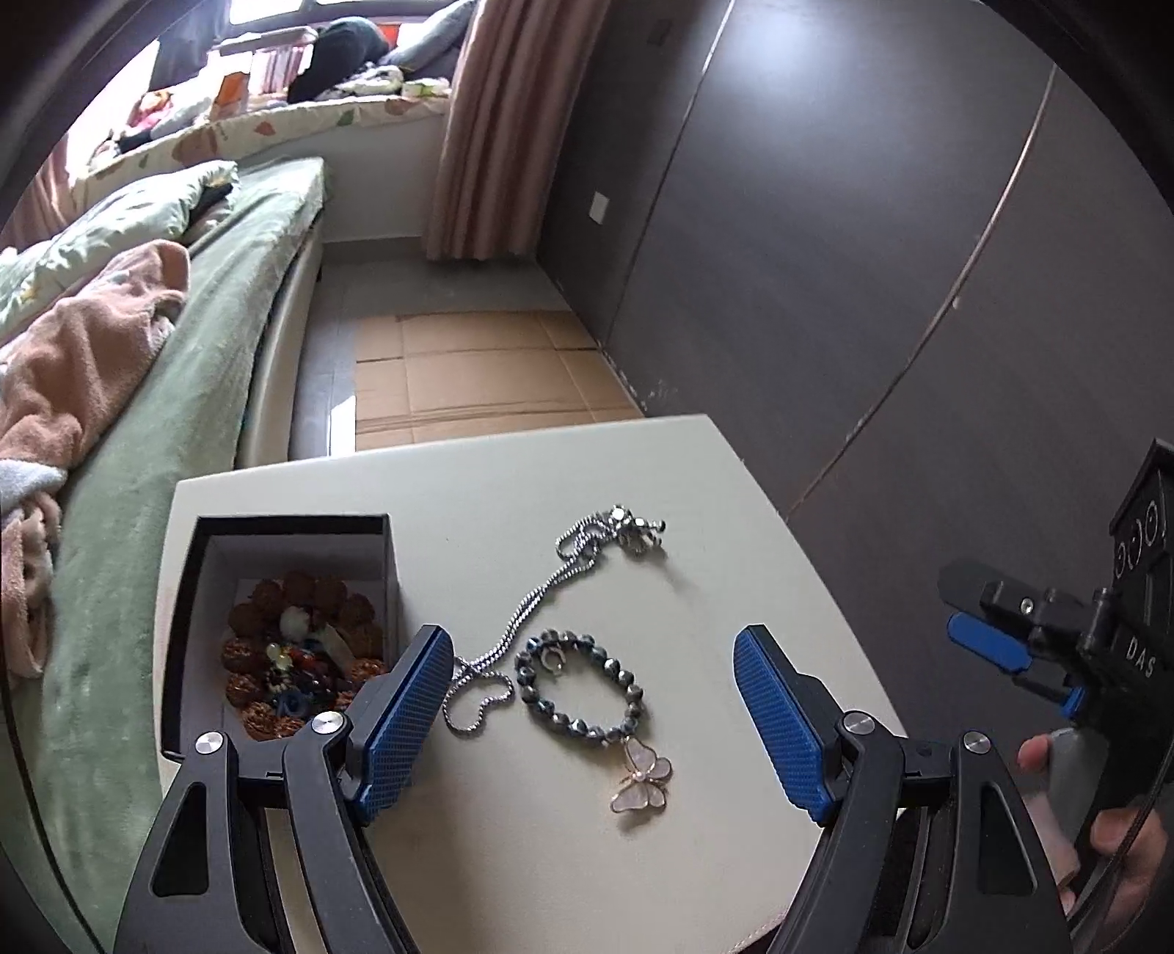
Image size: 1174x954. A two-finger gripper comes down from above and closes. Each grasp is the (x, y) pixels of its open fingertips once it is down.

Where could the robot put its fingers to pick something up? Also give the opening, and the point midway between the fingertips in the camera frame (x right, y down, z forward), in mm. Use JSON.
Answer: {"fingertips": [[607, 505], [663, 548]], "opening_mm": 46, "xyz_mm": [28, 10, 289]}

